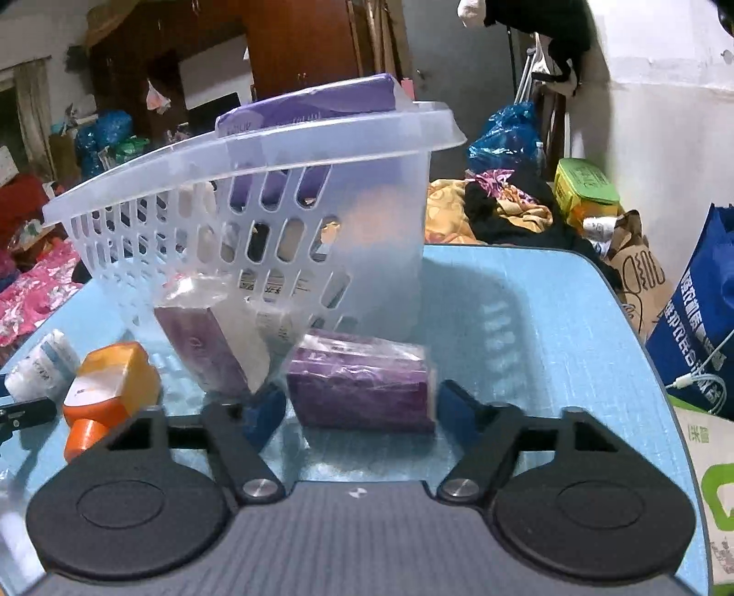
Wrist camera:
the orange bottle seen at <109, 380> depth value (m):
0.14
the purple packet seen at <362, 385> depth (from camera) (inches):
5
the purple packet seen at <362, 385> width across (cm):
6
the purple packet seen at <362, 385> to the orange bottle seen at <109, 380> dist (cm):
14
